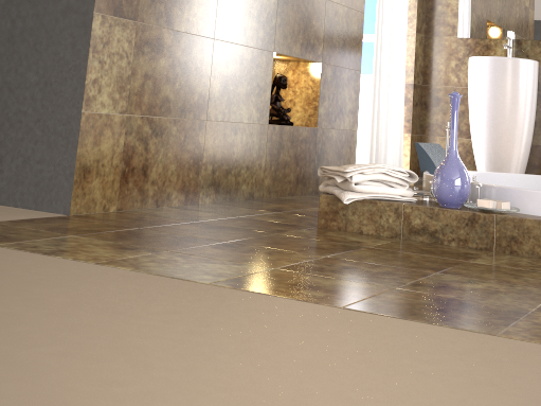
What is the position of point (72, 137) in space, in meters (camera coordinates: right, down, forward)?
(-0.71, -0.23, 3.34)

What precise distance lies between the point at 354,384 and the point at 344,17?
4.02 meters

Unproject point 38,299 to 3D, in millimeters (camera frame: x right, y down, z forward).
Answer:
(-458, 181, 1943)

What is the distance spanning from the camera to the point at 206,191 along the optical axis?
4154 millimetres

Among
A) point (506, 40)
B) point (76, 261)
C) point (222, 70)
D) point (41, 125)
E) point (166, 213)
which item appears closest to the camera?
point (76, 261)

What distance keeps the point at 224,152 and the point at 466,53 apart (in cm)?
289

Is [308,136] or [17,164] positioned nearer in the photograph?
[17,164]

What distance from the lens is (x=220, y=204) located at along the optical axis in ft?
13.8

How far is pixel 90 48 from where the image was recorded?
130 inches

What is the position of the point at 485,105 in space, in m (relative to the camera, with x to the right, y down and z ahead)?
(1.41, -0.62, 6.05)

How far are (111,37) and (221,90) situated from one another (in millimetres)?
855

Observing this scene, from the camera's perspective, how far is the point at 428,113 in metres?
6.67

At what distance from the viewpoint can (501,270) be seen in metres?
2.85

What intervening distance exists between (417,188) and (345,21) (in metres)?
1.93

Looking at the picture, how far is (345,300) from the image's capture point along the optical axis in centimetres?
218

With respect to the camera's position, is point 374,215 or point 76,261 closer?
point 76,261

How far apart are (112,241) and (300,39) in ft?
7.55

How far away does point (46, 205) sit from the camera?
339 centimetres

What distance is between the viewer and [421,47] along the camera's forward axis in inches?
260

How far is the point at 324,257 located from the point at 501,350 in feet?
3.44

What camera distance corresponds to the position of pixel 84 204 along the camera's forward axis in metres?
3.41

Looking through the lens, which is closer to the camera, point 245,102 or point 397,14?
point 245,102

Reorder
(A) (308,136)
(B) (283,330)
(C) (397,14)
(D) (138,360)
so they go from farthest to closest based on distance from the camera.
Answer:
1. (C) (397,14)
2. (A) (308,136)
3. (B) (283,330)
4. (D) (138,360)
